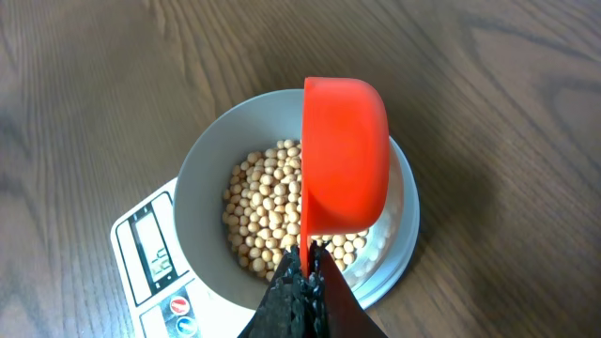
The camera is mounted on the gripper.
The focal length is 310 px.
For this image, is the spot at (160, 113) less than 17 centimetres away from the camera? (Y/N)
N.
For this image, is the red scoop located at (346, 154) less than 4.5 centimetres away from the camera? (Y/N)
N.
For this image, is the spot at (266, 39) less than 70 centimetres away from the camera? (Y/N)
Y.
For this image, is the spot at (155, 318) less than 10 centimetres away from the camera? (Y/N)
N.
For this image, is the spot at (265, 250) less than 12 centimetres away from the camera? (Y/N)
N.
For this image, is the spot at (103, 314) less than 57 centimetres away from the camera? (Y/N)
Y.
